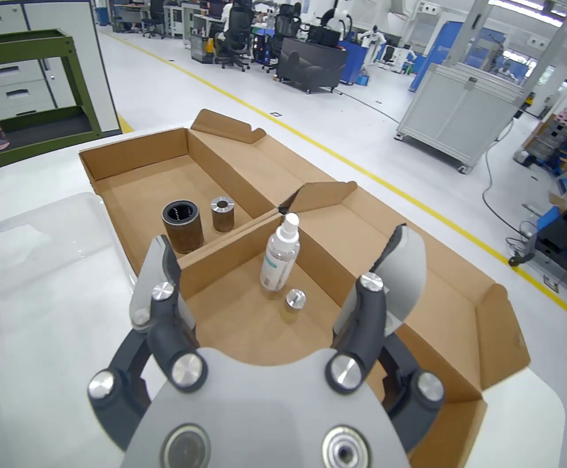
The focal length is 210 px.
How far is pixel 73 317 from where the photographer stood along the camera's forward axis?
0.259 metres

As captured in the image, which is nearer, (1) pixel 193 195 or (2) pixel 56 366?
(2) pixel 56 366

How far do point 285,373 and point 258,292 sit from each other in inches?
10.55

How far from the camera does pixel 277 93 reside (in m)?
3.261

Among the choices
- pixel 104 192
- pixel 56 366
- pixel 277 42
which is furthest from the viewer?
pixel 277 42

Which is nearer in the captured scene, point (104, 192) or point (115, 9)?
point (104, 192)

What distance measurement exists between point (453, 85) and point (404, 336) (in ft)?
10.191

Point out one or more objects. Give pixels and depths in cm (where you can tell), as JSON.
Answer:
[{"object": "green metal rack", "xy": [44, 53]}, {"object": "aluminium-framed enclosure", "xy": [461, 110], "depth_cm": 220.5}]

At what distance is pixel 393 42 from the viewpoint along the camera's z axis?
5.715 meters

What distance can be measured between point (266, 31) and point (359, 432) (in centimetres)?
588.7

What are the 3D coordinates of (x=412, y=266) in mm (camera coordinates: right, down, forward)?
(56, 17, 85)

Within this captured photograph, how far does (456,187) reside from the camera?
2.099 meters

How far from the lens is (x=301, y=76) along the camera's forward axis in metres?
3.473

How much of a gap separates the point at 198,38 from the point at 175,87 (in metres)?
2.041

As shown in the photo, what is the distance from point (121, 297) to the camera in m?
0.285

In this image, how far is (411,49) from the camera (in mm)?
5735

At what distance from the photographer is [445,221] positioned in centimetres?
160.7

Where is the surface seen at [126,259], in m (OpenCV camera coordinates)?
(-0.157, 0.036, 0.219)
